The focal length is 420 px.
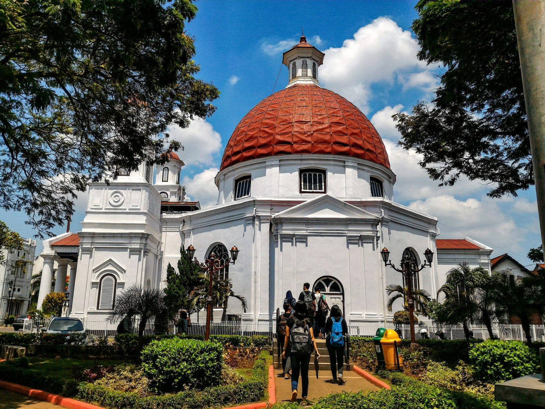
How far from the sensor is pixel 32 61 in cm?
1184

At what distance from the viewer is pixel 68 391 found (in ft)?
28.1

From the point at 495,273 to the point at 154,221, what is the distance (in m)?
20.7

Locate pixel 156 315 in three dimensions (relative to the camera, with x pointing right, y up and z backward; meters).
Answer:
(-4.44, -4.24, -16.06)

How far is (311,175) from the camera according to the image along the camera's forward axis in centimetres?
2575

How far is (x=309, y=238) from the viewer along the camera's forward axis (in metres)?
21.6

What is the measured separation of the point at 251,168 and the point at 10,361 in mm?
17586

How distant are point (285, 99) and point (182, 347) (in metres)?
22.7

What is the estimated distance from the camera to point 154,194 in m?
29.1

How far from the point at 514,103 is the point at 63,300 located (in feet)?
117

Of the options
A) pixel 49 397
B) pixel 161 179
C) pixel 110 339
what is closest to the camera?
pixel 49 397

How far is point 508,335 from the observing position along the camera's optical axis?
23188 mm

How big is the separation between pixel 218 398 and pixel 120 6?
7985 mm

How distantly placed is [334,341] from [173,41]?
8306 millimetres

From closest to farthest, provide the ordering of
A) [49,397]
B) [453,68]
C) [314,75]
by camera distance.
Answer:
1. [49,397]
2. [453,68]
3. [314,75]

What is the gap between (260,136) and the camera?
88.5 ft

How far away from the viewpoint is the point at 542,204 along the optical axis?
343 cm

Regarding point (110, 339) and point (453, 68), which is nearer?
point (453, 68)

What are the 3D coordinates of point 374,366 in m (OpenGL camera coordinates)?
(3.14, -4.98, -12.90)

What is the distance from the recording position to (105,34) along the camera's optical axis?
383 inches

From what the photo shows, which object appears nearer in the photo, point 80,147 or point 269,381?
point 269,381

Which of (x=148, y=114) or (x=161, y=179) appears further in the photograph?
(x=161, y=179)

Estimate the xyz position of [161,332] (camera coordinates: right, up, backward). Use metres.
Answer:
(-5.06, -5.85, -19.11)
